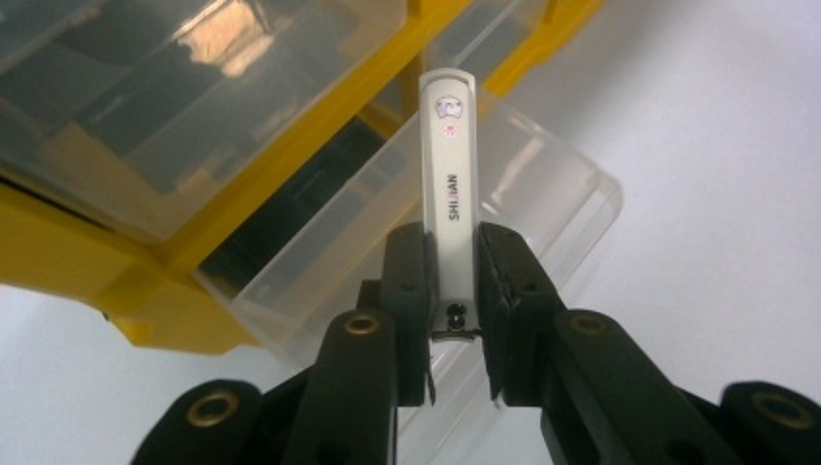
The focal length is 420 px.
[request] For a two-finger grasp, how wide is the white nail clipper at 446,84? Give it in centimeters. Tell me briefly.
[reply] The white nail clipper at 446,84 measures 1.3 cm across.
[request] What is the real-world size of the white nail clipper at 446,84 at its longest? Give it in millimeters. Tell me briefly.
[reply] The span of the white nail clipper at 446,84 along its longest direction is 63 mm.
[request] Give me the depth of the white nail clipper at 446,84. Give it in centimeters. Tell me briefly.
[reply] Along the camera's viewing axis, the white nail clipper at 446,84 is 9.5 cm out.
